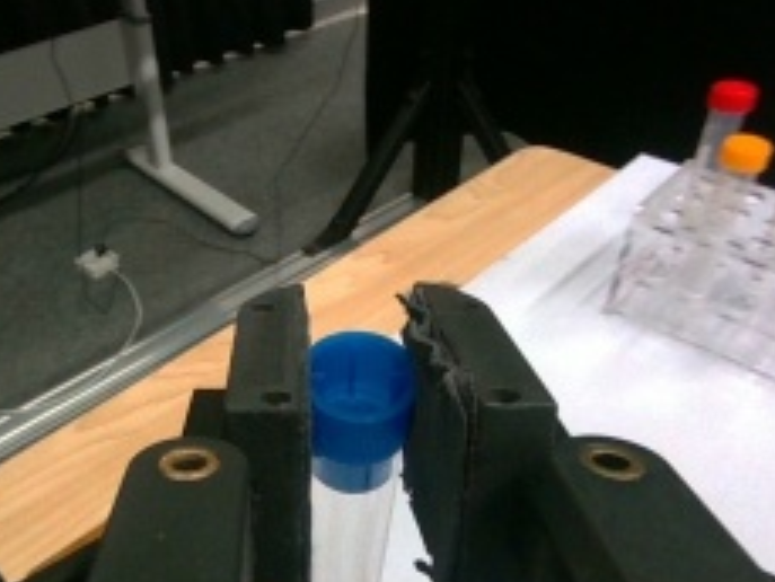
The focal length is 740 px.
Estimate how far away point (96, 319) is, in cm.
146.1
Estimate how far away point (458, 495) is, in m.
0.078
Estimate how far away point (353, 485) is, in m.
0.096
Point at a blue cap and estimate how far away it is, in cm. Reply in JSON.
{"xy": [360, 363], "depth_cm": 9.6}
